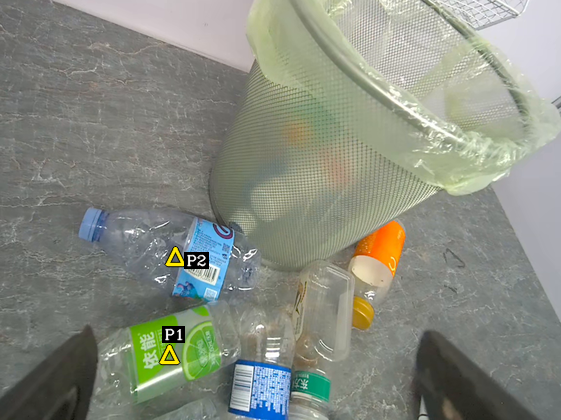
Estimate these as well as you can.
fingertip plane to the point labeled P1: 5.0 inches
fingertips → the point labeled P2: 10.5 inches
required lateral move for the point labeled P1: Left
